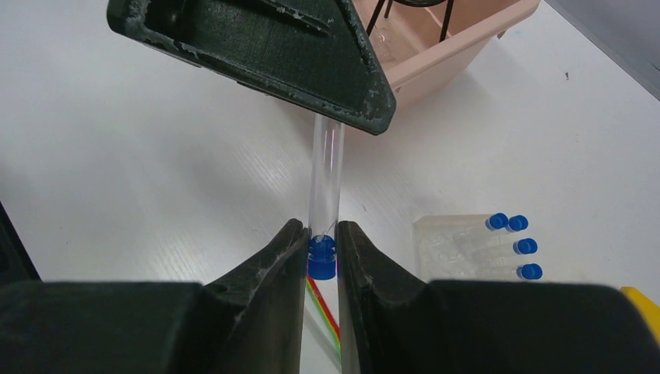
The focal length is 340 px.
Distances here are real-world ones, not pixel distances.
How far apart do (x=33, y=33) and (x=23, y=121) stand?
0.397 feet

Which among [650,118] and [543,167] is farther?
[650,118]

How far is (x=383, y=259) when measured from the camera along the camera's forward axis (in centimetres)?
9.7

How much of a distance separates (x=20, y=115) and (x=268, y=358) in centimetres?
47.3

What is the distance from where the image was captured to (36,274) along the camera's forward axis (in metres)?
0.327

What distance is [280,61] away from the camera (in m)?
0.104

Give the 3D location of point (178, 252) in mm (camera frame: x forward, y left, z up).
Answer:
(341, 152, -68)

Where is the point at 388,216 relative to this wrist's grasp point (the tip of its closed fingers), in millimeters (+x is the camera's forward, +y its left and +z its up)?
(215, -69, -15)

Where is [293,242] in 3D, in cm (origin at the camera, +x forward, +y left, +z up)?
(11.1, 1.1, -1.9)

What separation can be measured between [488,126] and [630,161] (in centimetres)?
17.5

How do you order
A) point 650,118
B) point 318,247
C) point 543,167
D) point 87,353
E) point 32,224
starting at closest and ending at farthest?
point 87,353 → point 318,247 → point 32,224 → point 543,167 → point 650,118

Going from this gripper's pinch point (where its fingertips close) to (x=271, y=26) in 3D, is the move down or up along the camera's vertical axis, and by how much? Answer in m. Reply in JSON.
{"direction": "up", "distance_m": 0.067}

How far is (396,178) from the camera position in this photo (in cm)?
37.7

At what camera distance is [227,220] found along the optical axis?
0.353m

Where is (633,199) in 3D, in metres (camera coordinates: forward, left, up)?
(0.384, -0.355, -0.017)

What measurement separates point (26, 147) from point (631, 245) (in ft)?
2.218

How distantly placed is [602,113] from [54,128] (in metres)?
0.655

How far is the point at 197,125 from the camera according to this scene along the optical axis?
0.383m

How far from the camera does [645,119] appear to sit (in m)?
0.417

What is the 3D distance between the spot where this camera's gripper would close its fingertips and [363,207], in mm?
220

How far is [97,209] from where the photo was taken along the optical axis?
0.349 m

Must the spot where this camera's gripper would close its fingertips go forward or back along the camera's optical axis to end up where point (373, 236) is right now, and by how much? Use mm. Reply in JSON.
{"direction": "forward", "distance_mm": 207}

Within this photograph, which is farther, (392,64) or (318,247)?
(392,64)

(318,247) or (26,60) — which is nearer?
(318,247)

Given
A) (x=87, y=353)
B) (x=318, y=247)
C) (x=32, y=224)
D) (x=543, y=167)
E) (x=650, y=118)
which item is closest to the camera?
(x=87, y=353)

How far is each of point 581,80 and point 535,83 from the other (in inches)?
2.51

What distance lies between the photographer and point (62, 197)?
1.150ft
